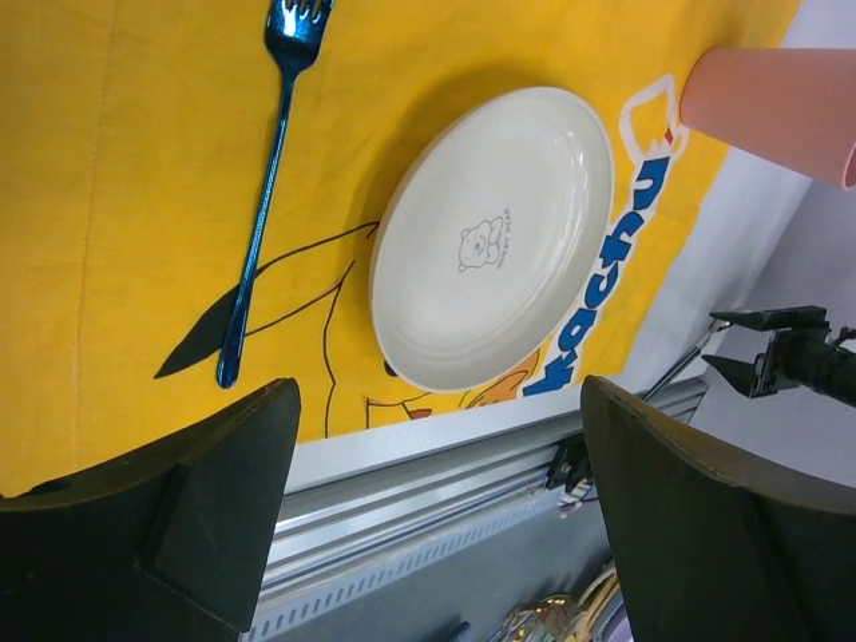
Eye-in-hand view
[request] From this vantage point, how far off is the yellow cloth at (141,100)?
[reply] ~189 mm
[request] gripper has to go right for the cream plate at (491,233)? Reply YES or NO.
[reply] YES
[request] What lateral offset do the fingertips have to make up to be aligned with the yellow cloth?
[reply] left: 109 mm
[request] Gripper tips nearest to the pink cup or the dark blue fork?
[reply] the dark blue fork
[request] What's the approach distance from the fingertips to the cream plate?
[reply] ~180 mm
